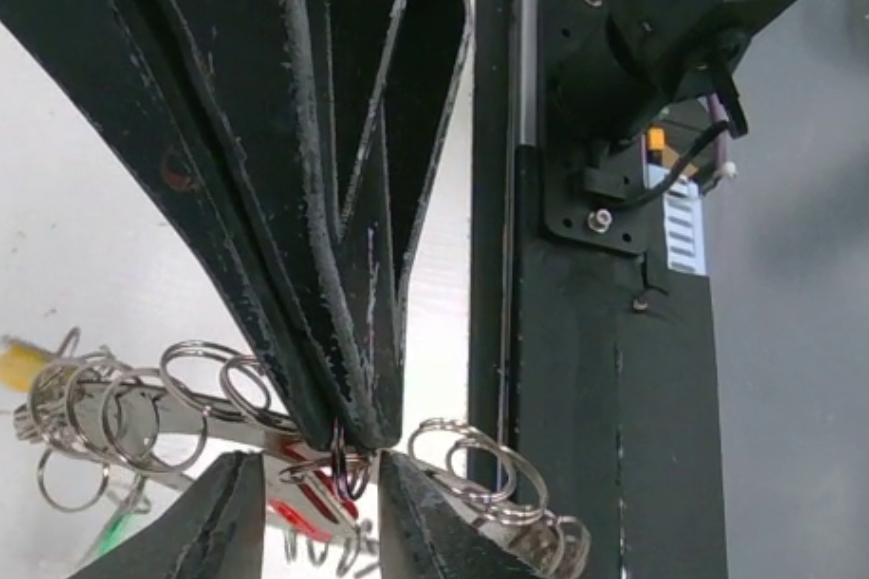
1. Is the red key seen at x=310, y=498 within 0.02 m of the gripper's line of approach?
yes
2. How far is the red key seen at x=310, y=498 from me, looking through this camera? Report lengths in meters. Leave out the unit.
0.157
